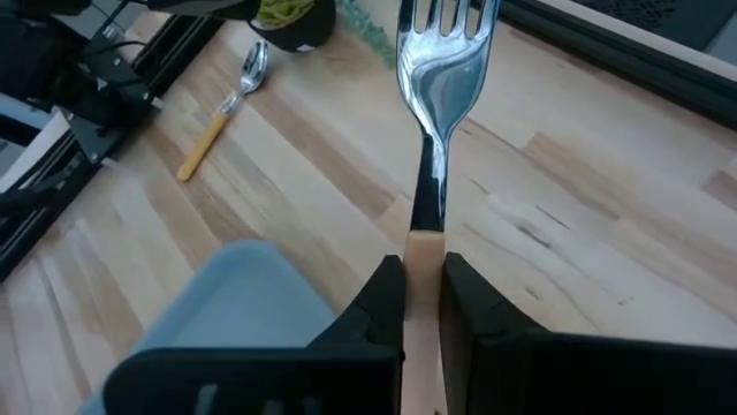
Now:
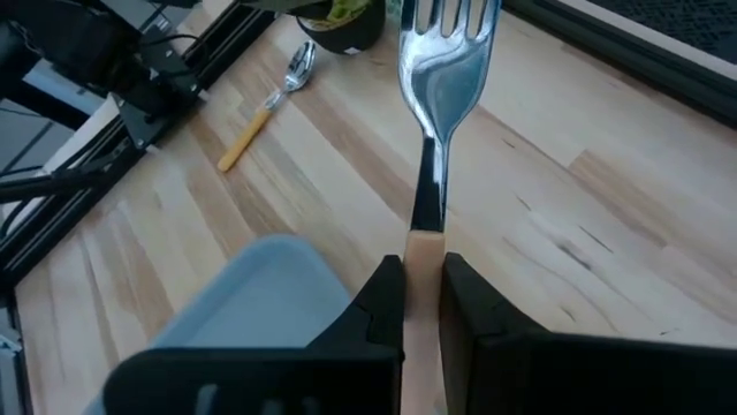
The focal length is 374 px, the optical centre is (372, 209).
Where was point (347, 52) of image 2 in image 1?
[300, 49]
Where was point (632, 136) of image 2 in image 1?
[581, 115]
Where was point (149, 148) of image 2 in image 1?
[104, 161]
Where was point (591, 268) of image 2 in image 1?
[551, 246]
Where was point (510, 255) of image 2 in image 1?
[473, 241]
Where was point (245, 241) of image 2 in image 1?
[211, 250]
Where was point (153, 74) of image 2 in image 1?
[101, 84]
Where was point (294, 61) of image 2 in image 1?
[247, 62]
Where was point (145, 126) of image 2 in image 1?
[98, 139]
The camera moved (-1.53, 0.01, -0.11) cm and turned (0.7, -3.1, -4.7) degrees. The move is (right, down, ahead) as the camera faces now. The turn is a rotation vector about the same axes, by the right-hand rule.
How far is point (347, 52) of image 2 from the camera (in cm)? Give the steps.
Match in image 1: (300, 49)
Lens distortion: small
Without the rotation = (300, 49) rotated by (-0.7, 3.1, 4.7) degrees = (334, 51)
Shift in x = 334 - 347 = -13 px
Pixels from centre = 334 - 372 = -38 px
Depth = (focal length * move right - pixels from centre * move ahead) / shift = (374 * (-1.53) - (-38) * (-0.11)) / (-13) = (-572.22 - 4.18) / (-13) = -576.4 / (-13) = 44.3 cm
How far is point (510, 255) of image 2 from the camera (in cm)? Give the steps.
Match in image 1: (473, 241)
Lens distortion: small
Without the rotation = (473, 241) rotated by (-0.7, 3.1, 4.7) degrees = (492, 255)
Shift in x = 492 - 510 = -18 px
Pixels from centre = 492 - 372 = 120 px
Depth = (focal length * move right - pixels from centre * move ahead) / shift = (374 * (-1.53) - 120 * (-0.11)) / (-18) = (-572.22 - (-13.2)) / (-18) = -559.02 / (-18) = 31.1 cm
